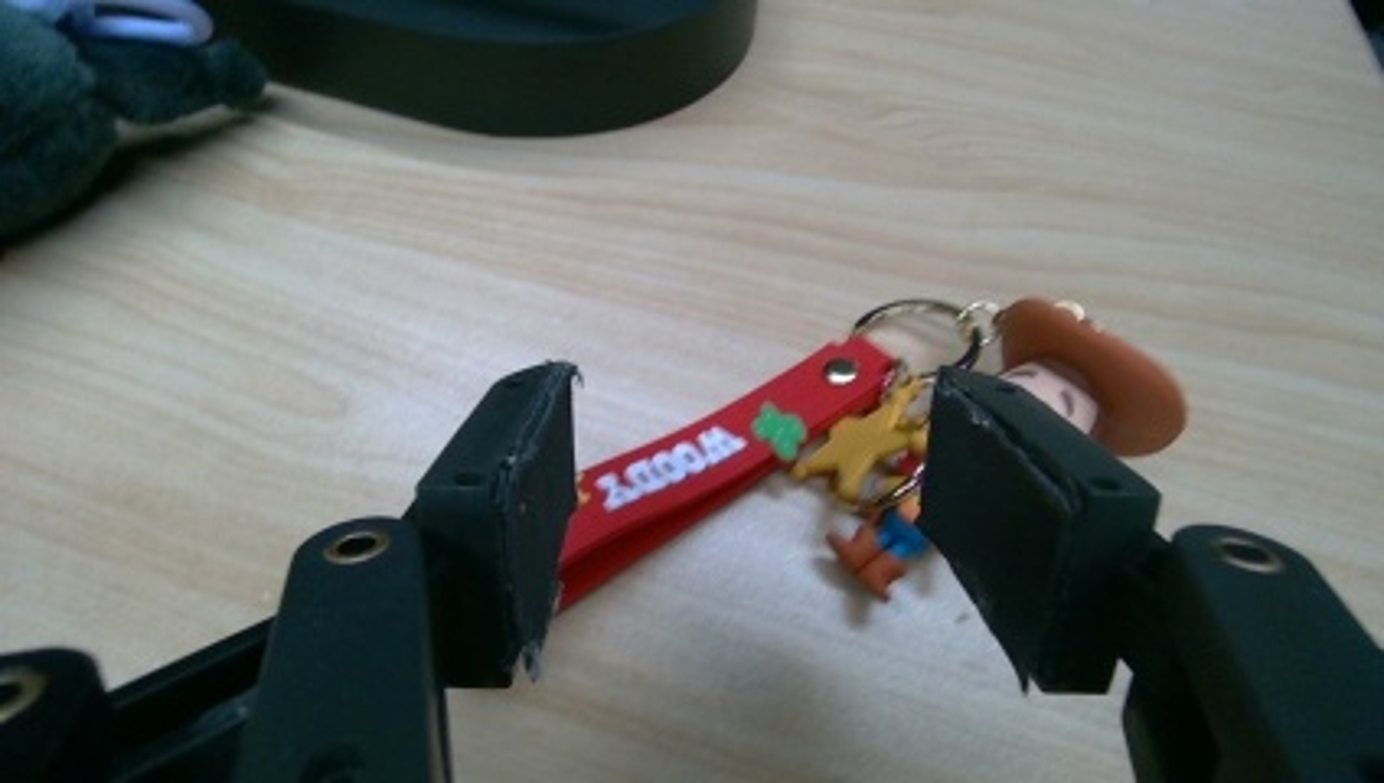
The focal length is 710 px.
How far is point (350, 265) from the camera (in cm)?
17.5
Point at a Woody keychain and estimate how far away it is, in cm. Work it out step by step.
Pixel: (847, 396)
Edge pixels: (797, 366), (906, 566)
Apparent size = sqrt((906 - 797)^2 + (566 - 366)^2) = 228 px
Real size ≈ 4.8 cm
Distance = focal length * real size / apparent size = 710 * 4.8 / 228 = 14.9 cm
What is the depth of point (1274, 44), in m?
0.272
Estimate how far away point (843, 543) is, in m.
0.136
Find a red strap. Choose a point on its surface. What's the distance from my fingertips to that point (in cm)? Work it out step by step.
Where the fingertips would meet: pixel (746, 432), depth ≈ 11.2 cm
Red strap: pixel (651, 491), depth ≈ 13.4 cm
Forward = object depth - fingertip depth = 13.4 - 11.2 = 2.2 cm
Right of the fingertips ≈ -1.6 cm
Down from the fingertips ≈ 1.2 cm
Distance = sqrt(forward^2 + right^2 + down^2) = sqrt(2.2^2 + (-1.6)^2 + 1.2^2) = 3.0 cm
